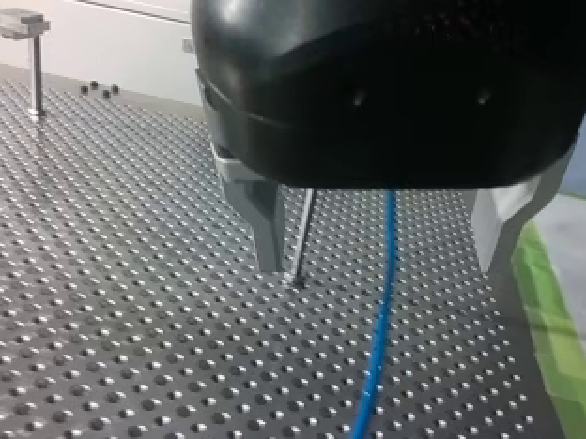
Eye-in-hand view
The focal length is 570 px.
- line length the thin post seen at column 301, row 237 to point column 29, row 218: 22.4 cm
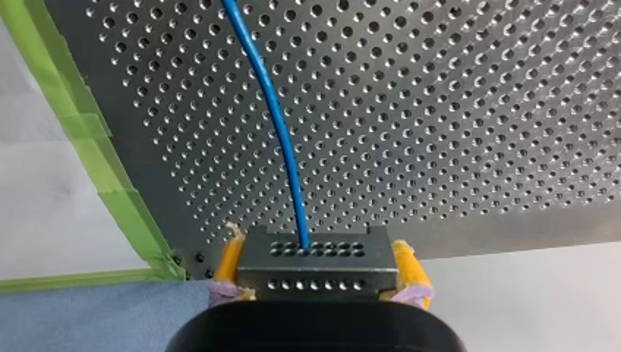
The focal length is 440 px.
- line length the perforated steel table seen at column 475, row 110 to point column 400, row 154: 7.5 cm
